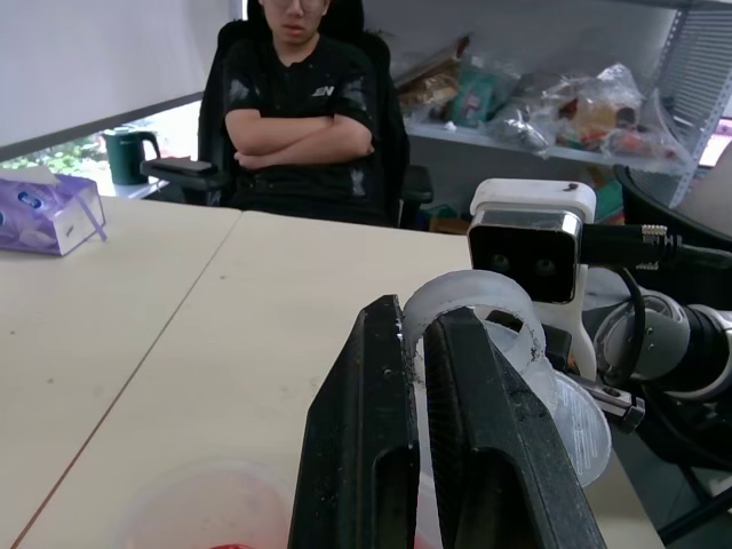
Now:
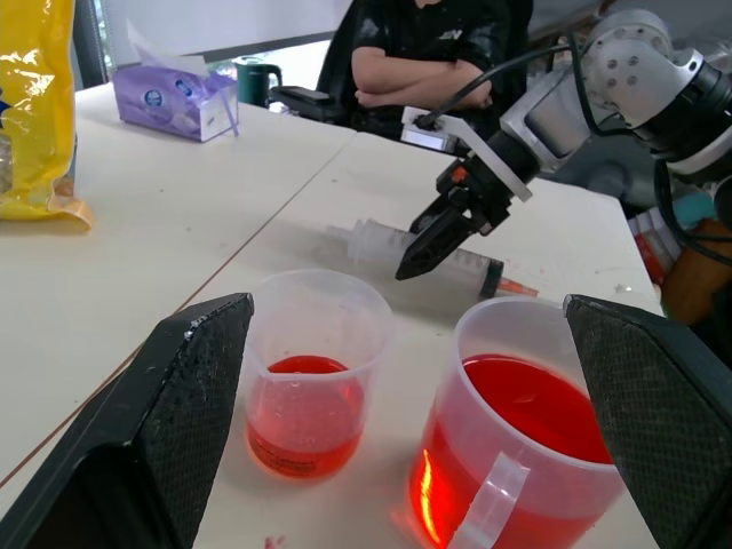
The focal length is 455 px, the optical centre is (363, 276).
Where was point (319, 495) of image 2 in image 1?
out of view
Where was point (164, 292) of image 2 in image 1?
[19, 486]
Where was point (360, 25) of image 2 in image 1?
[228, 87]
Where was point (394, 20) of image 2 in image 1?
[262, 79]
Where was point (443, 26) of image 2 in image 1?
[314, 83]
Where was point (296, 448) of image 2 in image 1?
out of view
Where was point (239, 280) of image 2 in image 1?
[120, 442]
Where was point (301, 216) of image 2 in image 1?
[188, 334]
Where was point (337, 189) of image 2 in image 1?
[227, 288]
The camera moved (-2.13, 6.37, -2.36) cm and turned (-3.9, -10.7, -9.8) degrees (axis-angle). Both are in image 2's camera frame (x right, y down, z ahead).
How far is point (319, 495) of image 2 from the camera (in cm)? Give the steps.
Match in image 1: out of view, so can't triangulate
Estimated depth ≈ 23.5 cm
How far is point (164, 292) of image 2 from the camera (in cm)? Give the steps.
Match in image 1: (19, 486)
Lens distortion: small
Without the rotation = (19, 486) rotated by (3.9, 10.7, 9.8) degrees = (120, 382)
Disparity in y = 382 − 292 = 90 px
Pixels from centre = 382 − 276 = 106 px
Depth = (focal length × move down − pixels from centre × move ahead) ÷ disparity = (455 × 6.37 − 106 × (-2.36)) ÷ 90 = (2898.35 − (-250.16)) ÷ 90 = 3148.51 ÷ 90 = 35.0 cm
